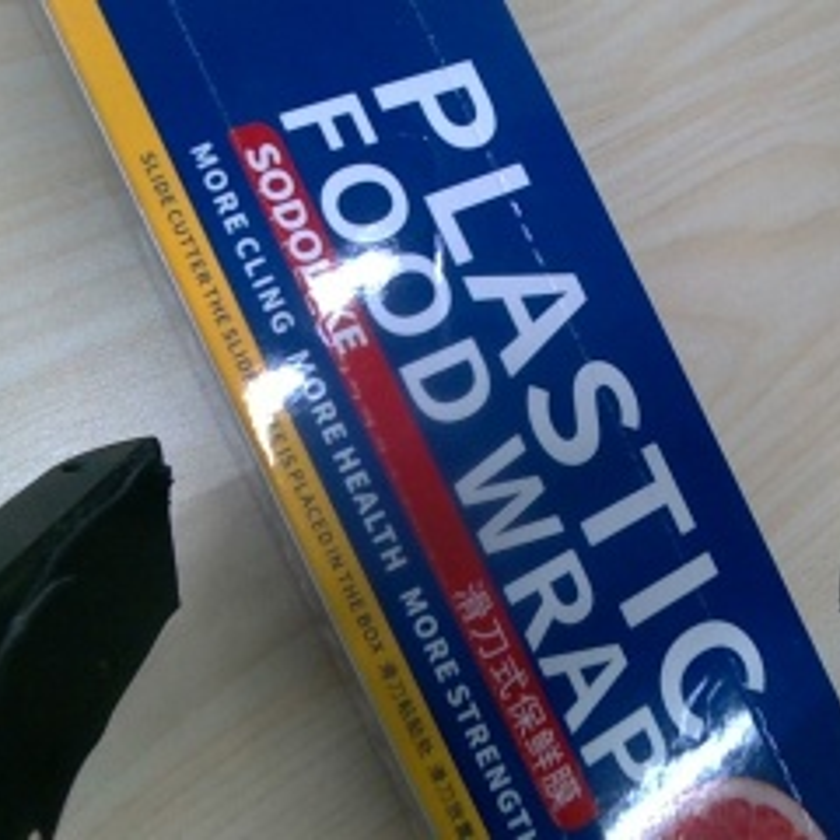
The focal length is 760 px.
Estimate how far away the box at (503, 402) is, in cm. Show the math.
Actual size ≈ 4.9 cm
Edges: (284, 506), (661, 329)
Size in the image = √((661 - 284)² + (506 - 329)²) = 416 px
Distance from the camera = focal length · actual size / size in the image = 760 · 4.9 / 416 = 9.0 cm
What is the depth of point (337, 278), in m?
0.084
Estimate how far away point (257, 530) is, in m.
0.129
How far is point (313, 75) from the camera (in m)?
0.086
